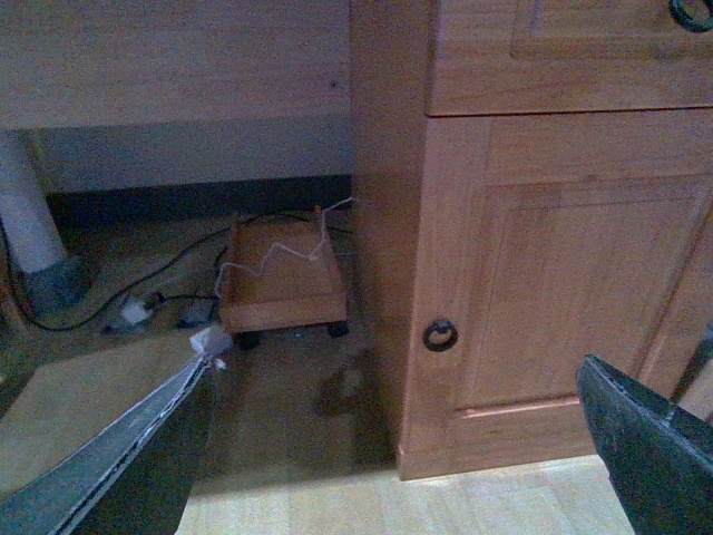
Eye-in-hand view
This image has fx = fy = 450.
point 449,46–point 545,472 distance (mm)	643
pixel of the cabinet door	546,290
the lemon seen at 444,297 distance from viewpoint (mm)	Not in the image.
